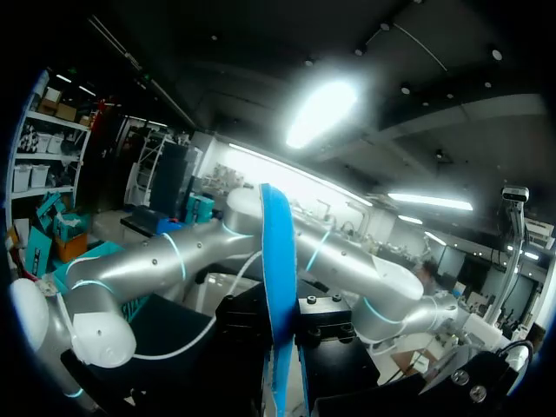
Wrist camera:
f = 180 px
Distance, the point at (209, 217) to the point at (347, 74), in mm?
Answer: 2655 millimetres
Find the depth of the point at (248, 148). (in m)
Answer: 5.617 metres
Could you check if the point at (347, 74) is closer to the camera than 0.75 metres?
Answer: no
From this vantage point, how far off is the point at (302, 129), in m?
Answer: 3.143 metres
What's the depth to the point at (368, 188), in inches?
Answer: 217.8 inches
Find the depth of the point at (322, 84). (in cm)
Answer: 227.3 centimetres
